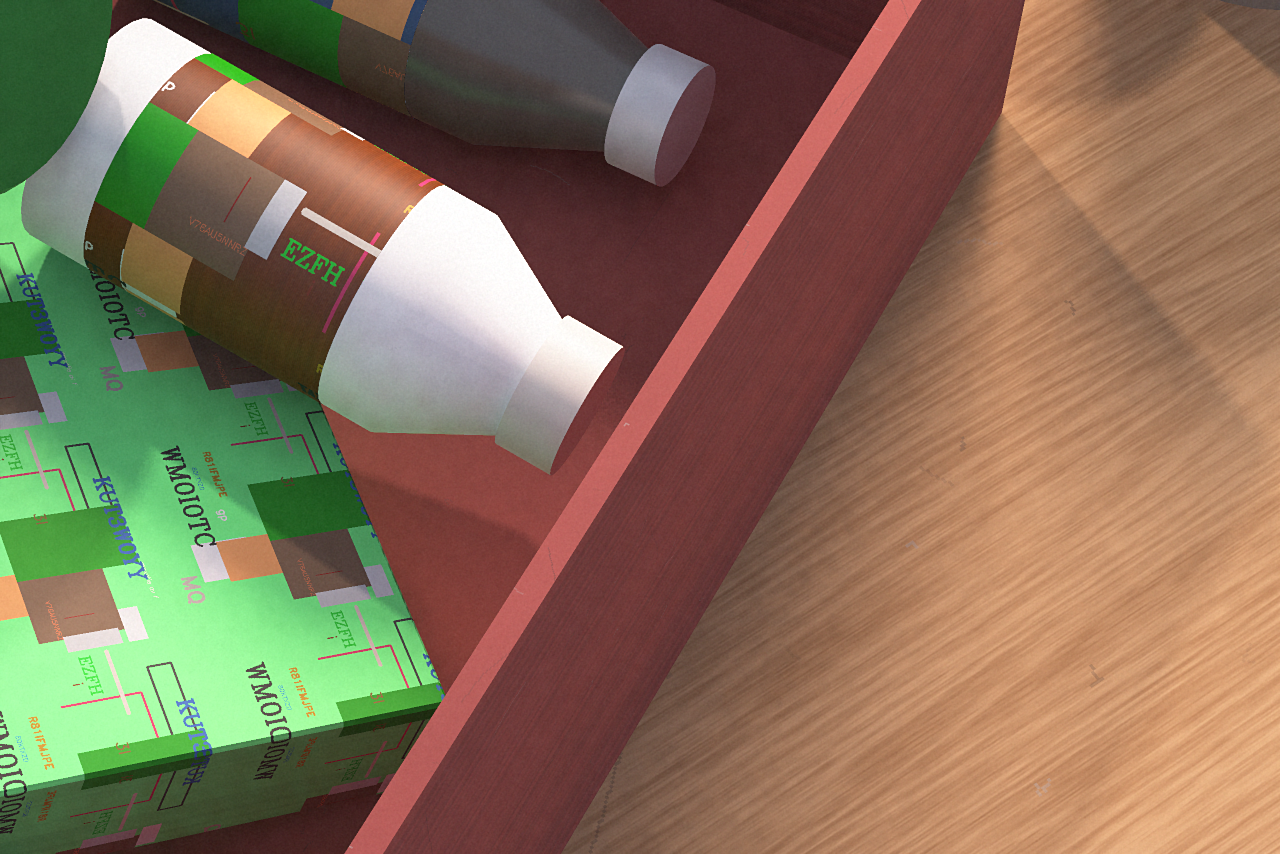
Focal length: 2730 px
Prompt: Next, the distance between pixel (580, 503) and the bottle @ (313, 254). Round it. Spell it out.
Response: Four inches

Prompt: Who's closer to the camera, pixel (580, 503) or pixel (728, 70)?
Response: Pixel (580, 503)

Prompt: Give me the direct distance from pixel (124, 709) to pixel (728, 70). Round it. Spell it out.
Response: Nine inches

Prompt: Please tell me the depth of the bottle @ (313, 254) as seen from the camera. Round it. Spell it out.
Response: Twenty-one inches

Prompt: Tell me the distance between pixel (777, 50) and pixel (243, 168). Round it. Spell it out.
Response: Seven inches

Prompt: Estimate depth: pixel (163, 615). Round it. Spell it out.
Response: Twenty-one inches

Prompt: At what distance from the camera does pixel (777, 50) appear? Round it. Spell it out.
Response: Twenty-six inches

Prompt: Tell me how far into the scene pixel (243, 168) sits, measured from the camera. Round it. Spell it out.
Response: Twenty-one inches

